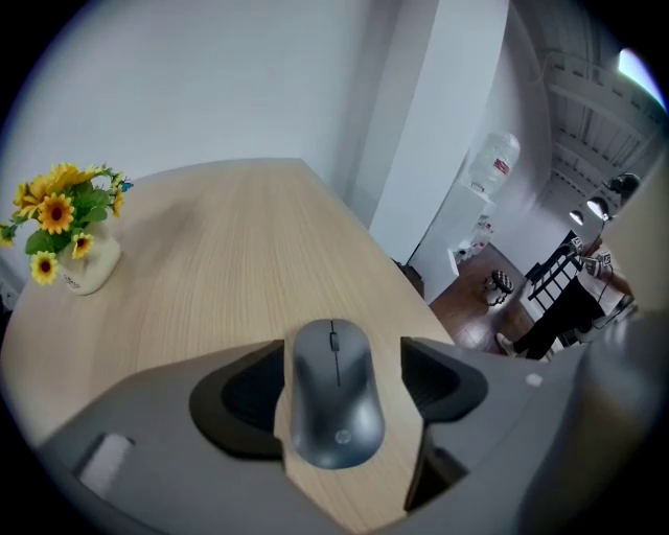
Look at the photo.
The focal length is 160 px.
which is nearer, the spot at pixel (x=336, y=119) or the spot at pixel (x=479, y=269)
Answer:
spot at pixel (x=336, y=119)
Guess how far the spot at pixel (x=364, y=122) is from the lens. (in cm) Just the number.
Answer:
59.9
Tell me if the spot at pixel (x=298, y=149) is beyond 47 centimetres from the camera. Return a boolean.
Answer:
true
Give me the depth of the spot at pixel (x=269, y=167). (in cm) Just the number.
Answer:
45.6
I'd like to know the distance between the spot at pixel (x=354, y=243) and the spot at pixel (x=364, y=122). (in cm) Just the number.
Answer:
75.3
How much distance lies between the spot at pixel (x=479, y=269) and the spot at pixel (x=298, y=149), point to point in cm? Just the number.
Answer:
268.8
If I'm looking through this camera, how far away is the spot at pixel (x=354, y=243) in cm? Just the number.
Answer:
24.0
